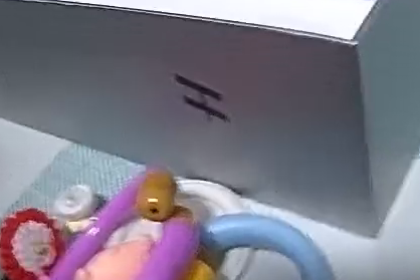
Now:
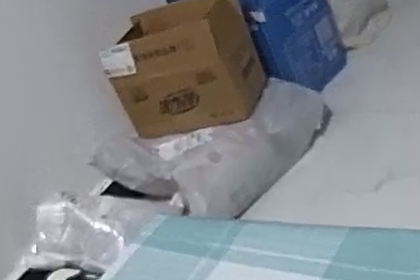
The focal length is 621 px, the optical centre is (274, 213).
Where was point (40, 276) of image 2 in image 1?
out of view
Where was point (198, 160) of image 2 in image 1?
out of view
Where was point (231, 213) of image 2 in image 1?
out of view
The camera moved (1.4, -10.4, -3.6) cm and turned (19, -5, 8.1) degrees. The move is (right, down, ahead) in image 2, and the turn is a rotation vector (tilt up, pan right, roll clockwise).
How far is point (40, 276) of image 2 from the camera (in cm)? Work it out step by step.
Match in image 1: out of view, so can't triangulate
Depth: about 116.1 cm
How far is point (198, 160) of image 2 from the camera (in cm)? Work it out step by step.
Match in image 1: out of view, so can't triangulate
Depth: about 116.3 cm
